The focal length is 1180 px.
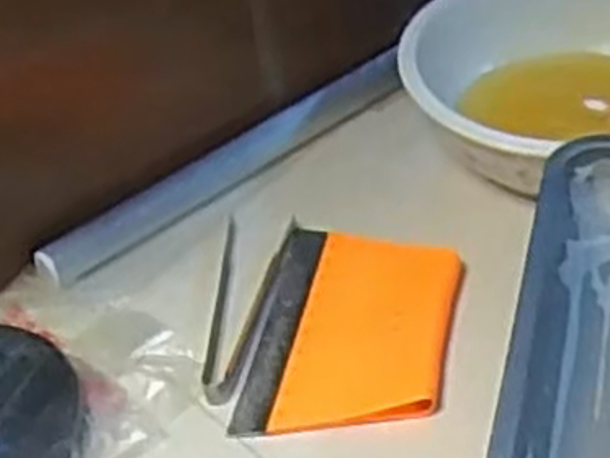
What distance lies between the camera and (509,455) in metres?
0.592

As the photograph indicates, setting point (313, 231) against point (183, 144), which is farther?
point (183, 144)

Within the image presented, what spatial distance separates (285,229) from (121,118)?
6.79 inches

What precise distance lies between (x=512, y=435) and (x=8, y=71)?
463mm

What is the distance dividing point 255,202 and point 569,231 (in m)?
0.266

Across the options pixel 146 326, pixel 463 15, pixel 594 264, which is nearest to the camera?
pixel 594 264

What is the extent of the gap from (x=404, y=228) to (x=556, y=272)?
173 mm

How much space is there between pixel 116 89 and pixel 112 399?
283 mm

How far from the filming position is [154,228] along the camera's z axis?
0.908 meters

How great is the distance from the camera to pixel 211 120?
1025 millimetres

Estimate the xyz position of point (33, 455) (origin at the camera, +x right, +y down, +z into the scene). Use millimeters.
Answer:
(-165, 138, 724)

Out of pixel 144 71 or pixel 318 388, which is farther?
pixel 144 71

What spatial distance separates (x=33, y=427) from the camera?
739 millimetres

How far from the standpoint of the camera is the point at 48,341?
806mm

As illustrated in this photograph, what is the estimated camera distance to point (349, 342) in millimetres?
792

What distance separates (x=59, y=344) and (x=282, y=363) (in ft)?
0.507

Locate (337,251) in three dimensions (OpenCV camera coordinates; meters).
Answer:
(0.024, 0.016, 0.865)

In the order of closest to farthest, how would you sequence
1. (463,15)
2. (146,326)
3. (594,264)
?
(594,264), (146,326), (463,15)

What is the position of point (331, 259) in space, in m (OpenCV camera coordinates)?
(0.019, 0.022, 0.858)

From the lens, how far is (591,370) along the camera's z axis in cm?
68.1

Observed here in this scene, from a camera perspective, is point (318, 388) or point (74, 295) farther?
point (74, 295)

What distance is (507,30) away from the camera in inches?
37.94

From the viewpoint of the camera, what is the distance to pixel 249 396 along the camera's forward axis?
2.524 ft
